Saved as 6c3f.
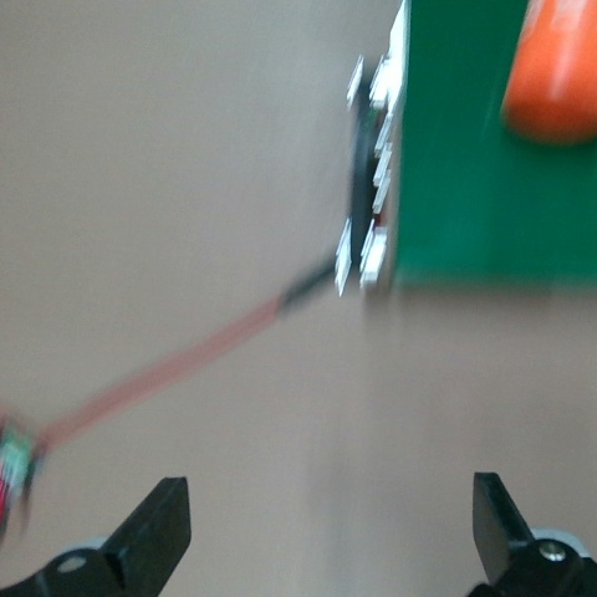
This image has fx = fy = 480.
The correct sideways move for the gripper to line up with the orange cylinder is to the right.
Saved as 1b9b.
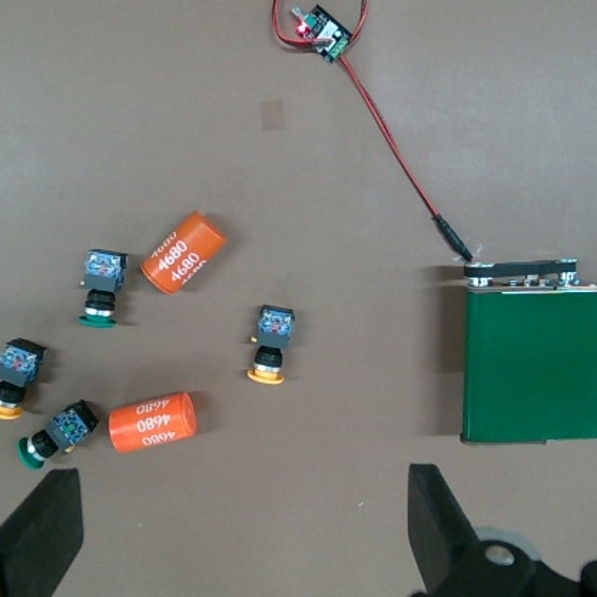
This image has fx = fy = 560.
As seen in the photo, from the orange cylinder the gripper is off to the right.
